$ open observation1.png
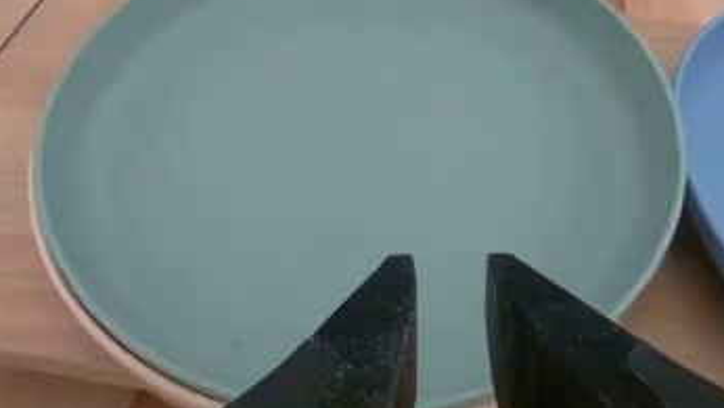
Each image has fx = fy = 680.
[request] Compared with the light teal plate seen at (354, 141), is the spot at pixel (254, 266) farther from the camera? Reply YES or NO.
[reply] NO
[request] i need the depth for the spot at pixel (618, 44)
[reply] By my estimate, the spot at pixel (618, 44) is 23.3 cm from the camera.
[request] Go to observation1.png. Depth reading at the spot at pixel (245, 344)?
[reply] The image puts the spot at pixel (245, 344) at a depth of 18.4 cm.
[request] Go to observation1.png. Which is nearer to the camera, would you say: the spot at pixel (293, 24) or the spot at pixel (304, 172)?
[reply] Of the spot at pixel (304, 172) and the spot at pixel (293, 24), the one nearer the lens is the spot at pixel (304, 172).
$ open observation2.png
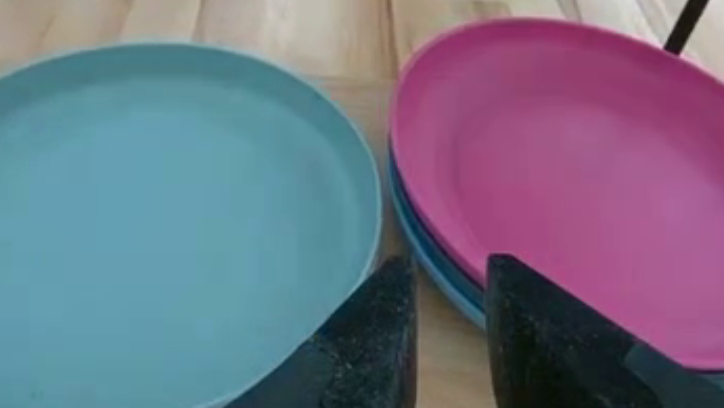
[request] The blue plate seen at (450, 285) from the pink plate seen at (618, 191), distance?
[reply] The blue plate seen at (450, 285) and the pink plate seen at (618, 191) are 10.9 cm apart.
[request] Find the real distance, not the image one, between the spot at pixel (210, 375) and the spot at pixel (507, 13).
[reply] The vector from the spot at pixel (210, 375) to the spot at pixel (507, 13) has a length of 37.6 cm.
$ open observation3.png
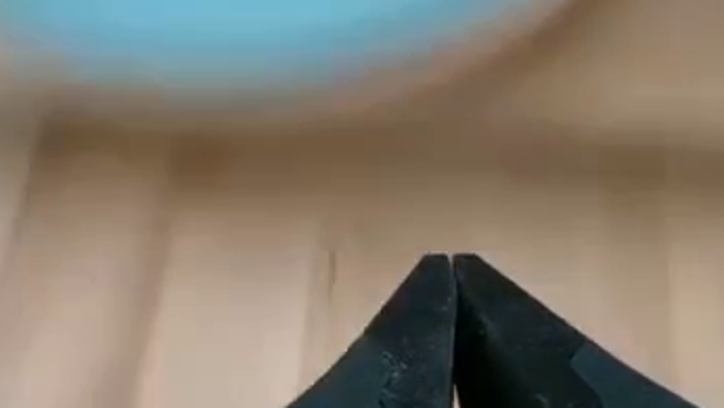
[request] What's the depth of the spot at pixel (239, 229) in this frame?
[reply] The image puts the spot at pixel (239, 229) at a depth of 19.9 cm.
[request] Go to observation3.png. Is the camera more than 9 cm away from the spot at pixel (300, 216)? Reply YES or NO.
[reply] YES
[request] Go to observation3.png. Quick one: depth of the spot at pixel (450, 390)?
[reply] The spot at pixel (450, 390) has a depth from the camera of 6.7 cm.
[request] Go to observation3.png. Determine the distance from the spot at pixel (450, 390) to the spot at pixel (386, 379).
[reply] Between the spot at pixel (450, 390) and the spot at pixel (386, 379), the distance is 0.6 cm.
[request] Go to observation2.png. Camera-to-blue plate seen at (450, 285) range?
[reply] The blue plate seen at (450, 285) is at a depth of 26.3 cm.
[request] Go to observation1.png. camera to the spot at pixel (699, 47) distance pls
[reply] The image puts the spot at pixel (699, 47) at a depth of 24.0 cm.
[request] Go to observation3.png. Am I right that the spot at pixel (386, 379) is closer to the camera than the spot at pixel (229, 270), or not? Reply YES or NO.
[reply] YES
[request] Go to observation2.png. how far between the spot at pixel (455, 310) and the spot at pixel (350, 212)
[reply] In the real scene, the spot at pixel (455, 310) and the spot at pixel (350, 212) are separated by 5.9 cm, point to point.
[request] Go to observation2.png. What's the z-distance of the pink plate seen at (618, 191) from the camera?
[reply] The pink plate seen at (618, 191) appears at a camera distance of 31.6 cm.
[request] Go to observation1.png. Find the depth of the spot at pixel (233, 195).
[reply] The depth of the spot at pixel (233, 195) is 21.8 cm.
